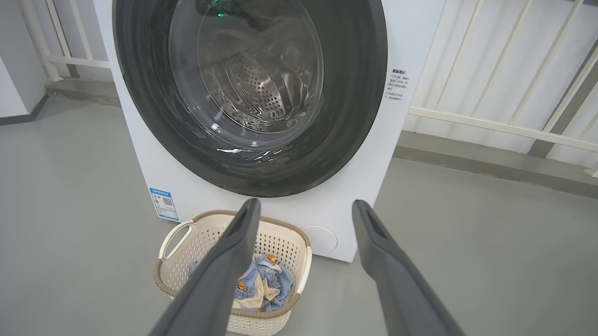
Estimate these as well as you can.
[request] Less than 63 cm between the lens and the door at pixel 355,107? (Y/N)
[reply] Y
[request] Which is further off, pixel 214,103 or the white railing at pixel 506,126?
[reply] the white railing at pixel 506,126
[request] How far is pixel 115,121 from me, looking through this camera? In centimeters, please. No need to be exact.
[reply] 123 cm
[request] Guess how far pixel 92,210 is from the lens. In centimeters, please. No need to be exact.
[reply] 70 cm
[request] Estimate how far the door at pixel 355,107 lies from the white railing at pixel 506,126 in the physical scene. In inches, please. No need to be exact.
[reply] 46 in
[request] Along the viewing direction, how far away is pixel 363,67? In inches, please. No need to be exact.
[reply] 13 in
